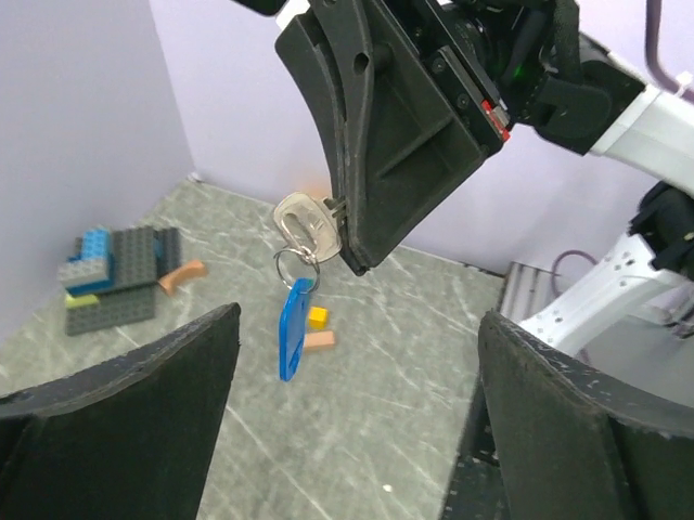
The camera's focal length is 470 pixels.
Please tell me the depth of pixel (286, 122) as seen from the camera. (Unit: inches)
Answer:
It's about 34.2 in away.
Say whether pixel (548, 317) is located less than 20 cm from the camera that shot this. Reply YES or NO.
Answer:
NO.
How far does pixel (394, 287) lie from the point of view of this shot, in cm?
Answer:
Maybe 83.8 cm.
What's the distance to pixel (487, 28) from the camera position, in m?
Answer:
Pixel (487, 28) sits about 0.252 m away.
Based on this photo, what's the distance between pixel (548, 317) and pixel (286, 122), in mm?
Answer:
That's roughly 577 mm.
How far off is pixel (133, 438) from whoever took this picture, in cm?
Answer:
Maybe 8.7 cm.
